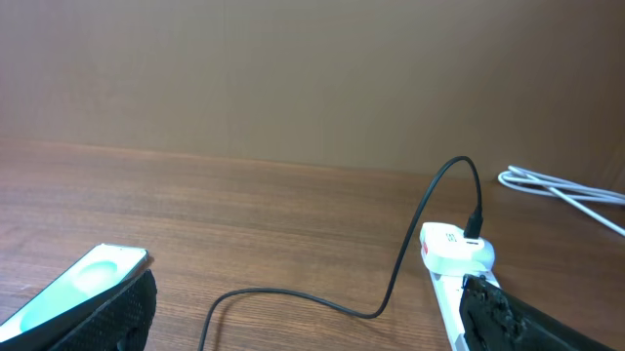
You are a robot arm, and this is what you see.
Counting only the direction the gripper points, the phone at (x=111, y=262) is ahead of the jaw tips by 20.7cm.
The approach-axis offset between the TCP and the white adapter at (x=456, y=256) is 19.2cm.
To line up with the phone at (x=111, y=262), the gripper must shift left.
The left-right offset of the white adapter at (x=456, y=256) with respect to the end effector is 15.2cm to the right.
